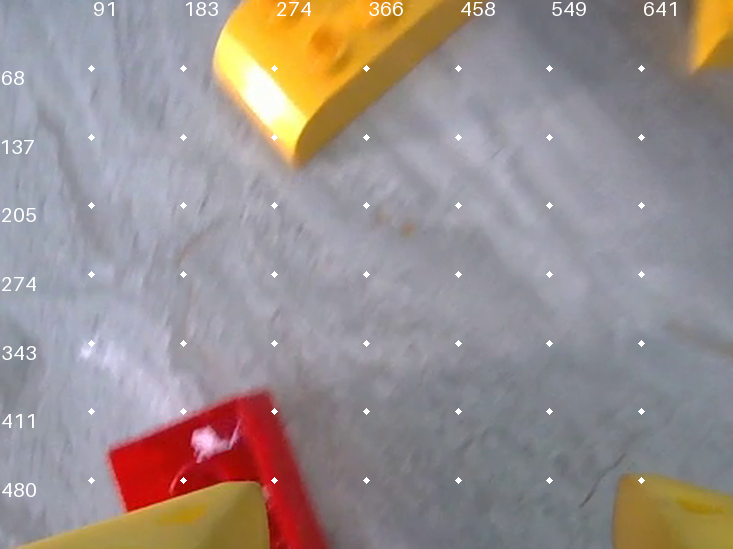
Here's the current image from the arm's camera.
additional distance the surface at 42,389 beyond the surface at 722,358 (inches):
1.2
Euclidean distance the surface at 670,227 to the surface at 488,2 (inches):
2.8
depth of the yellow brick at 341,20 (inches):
5.7
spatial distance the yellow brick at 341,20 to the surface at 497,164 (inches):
1.9
